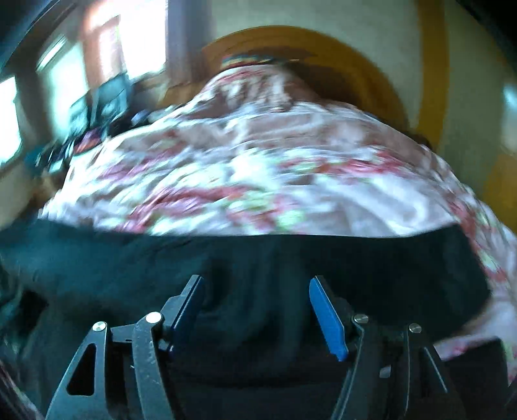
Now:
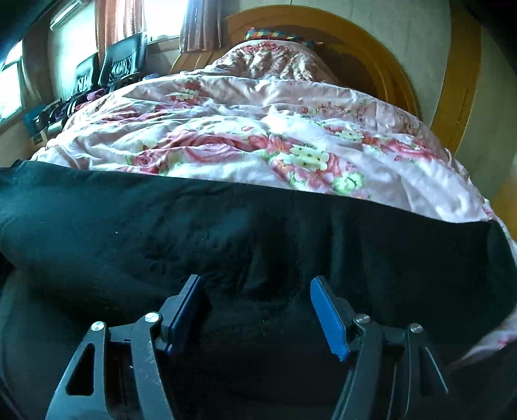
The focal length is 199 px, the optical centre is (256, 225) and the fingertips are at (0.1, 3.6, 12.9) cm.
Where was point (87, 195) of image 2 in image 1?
[94, 250]
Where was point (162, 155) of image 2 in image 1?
[149, 211]
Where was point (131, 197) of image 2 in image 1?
[126, 251]
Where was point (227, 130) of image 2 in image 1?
[197, 183]
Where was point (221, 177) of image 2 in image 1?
[188, 230]
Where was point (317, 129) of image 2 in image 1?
[272, 169]
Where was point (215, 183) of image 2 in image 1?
[181, 238]
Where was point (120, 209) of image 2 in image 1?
[120, 261]
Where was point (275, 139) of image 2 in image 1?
[233, 188]
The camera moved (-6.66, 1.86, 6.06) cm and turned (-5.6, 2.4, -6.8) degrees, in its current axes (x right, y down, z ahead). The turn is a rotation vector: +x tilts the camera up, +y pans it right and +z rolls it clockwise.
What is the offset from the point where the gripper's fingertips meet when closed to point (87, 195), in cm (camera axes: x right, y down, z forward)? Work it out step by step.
Match in image 1: (94, 250)
Lens distortion: too large to triangulate
Depth by eye: about 15.9 cm
Right of the camera: about -18.8 cm
Down from the camera: about -3.4 cm
Offset = (right, down, depth) - fingertips = (-18.8, -3.4, 15.9) - (0.1, 3.6, 12.9) = (-18.9, -7.0, 3.0) cm
If I closed now, would that point be between the fingertips? no
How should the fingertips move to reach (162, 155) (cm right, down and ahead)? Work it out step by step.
Match in image 1: (149, 211)
Lens distortion: too large to triangulate
Depth by eye: about 22.3 cm
Right of the camera: about -12.1 cm
Down from the camera: about -9.1 cm
Offset = (right, down, depth) - fingertips = (-12.1, -9.1, 22.3) - (0.1, 3.6, 12.9) = (-12.2, -12.7, 9.4) cm
If I closed now, would that point be between the fingertips? no
